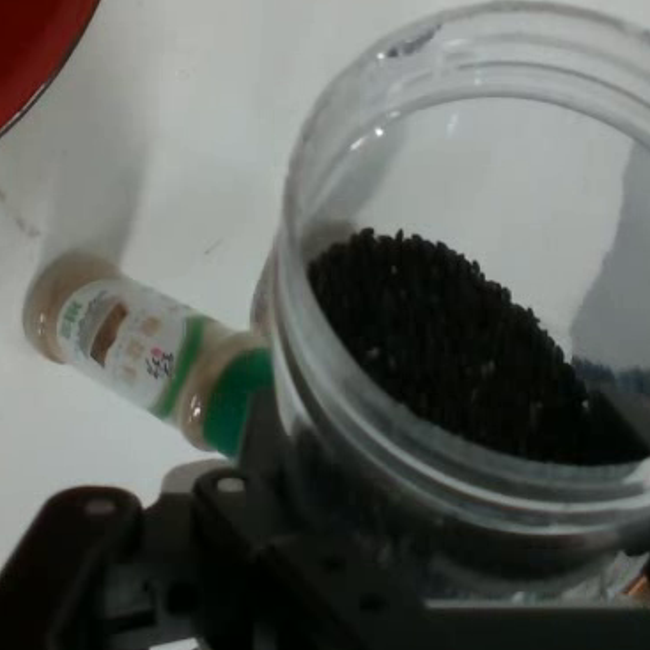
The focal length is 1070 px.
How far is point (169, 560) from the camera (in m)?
0.139
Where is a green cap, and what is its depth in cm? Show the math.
Pixel: (248, 374)
Opposite edges: (212, 447), (260, 348)
Span in pixels = sqrt((260 - 212)**2 + (447 - 348)**2) = 110 px
Real span ~ 3.1 cm
Depth = focal length * real span / span in pixels = 1070 * 3.1 / 110 = 30.2 cm
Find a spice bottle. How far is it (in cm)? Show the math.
Pixel: (193, 371)
Opposite edges: (122, 393), (169, 298)
Span in pixels = sqrt((169 - 122)**2 + (393 - 298)**2) = 106 px
Real span ~ 3.2 cm
Depth = focal length * real span / span in pixels = 1070 * 3.2 / 106 = 32.3 cm
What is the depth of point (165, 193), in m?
0.375
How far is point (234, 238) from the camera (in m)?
0.417
